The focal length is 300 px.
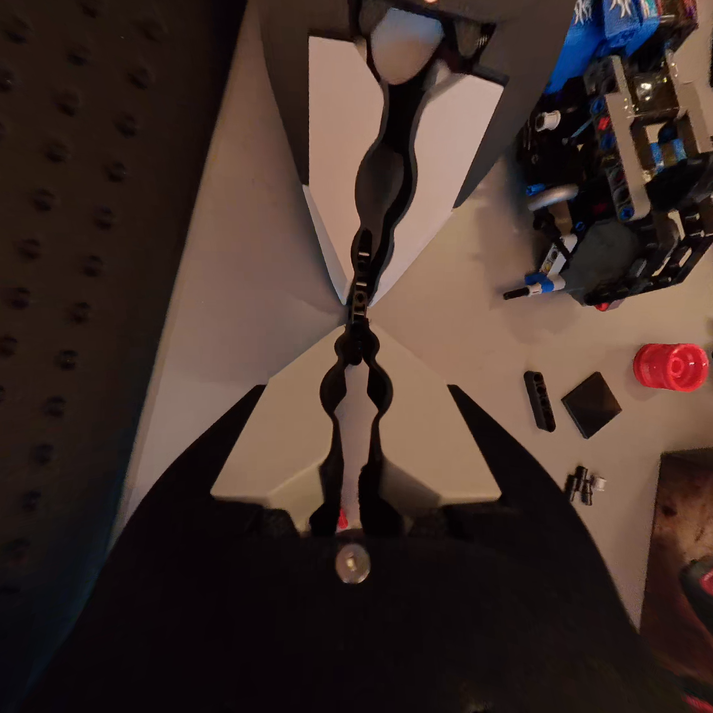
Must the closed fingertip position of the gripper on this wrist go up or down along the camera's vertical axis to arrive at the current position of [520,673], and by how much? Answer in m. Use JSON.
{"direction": "down", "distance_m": 0.056}

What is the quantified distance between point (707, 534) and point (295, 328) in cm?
27.7

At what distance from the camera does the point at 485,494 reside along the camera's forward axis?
6.4cm

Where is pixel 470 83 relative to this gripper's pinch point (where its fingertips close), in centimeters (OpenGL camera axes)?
(3.7, 7.5, 5.4)

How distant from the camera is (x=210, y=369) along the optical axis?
0.162 metres

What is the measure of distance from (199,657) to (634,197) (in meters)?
0.195

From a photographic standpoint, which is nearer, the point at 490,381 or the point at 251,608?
the point at 251,608

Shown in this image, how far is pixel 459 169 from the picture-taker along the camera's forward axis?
0.380 feet

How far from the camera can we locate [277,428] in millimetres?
79

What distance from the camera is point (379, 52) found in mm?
108

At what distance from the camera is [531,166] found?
0.538ft

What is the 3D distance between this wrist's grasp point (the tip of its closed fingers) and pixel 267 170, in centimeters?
10.0

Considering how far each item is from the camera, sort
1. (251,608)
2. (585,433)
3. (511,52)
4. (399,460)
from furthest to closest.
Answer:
1. (585,433)
2. (511,52)
3. (399,460)
4. (251,608)

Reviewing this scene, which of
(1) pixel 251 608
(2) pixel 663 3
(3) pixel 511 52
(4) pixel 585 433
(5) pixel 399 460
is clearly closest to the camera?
(1) pixel 251 608

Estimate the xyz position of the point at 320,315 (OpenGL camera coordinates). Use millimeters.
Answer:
(-21, 23, -170)

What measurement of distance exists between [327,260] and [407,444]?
0.334ft

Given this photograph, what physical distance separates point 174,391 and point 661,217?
0.243 metres

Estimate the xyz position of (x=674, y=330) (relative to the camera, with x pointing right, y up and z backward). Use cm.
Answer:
(22.0, 1.8, -20.7)

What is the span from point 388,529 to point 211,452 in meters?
0.144

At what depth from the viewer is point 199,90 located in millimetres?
144

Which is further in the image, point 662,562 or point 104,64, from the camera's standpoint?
point 662,562

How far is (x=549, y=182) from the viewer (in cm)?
16.0

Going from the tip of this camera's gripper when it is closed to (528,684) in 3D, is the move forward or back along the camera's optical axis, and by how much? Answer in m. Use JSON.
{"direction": "back", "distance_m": 0.114}

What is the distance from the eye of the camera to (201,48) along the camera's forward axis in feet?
0.466

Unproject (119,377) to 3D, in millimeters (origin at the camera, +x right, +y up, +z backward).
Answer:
(-113, -10, -142)

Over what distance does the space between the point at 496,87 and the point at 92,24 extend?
172 millimetres

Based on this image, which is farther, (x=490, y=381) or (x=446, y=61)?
(x=490, y=381)
